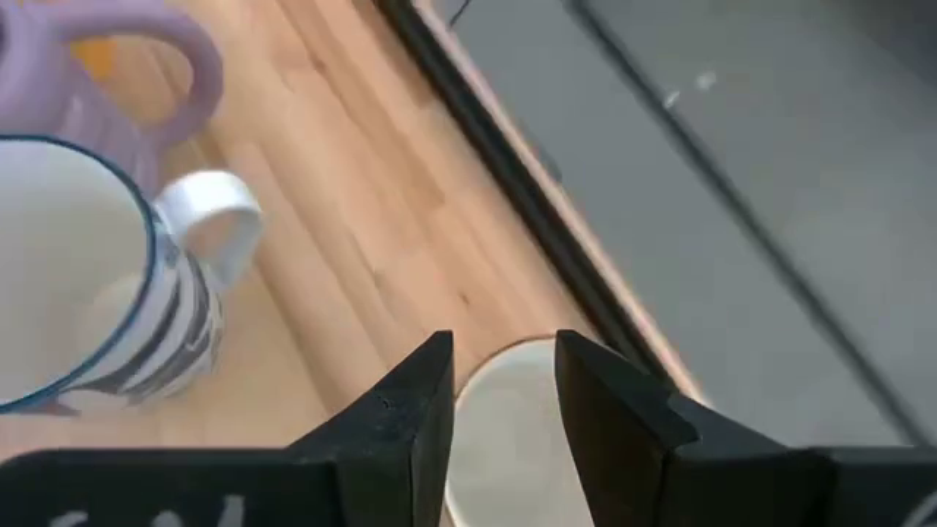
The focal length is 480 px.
1. Measured only along the gripper's pointing direction, how far away from the fingertips is the pale white-teal mug seen at (x=69, y=337)? A rough figure will do.
0.03 m along the approach axis.
2. Give me the side offset to the pale white-teal mug seen at (x=69, y=337), measured from the fingertips. A rough figure will do.
From here, 0.13 m to the left.
3. The purple mug seen at (x=56, y=104), relative to the gripper: left side or right side?
The answer is left.
4. Quick one: in the hand's frame, is the purple mug seen at (x=56, y=104) up or down from the tool line, and how far? A rough figure will do.
Around 0.05 m up, I think.
5. Is the purple mug seen at (x=56, y=104) still farther away than 0.05 m along the line the tool tip is pointing?
yes
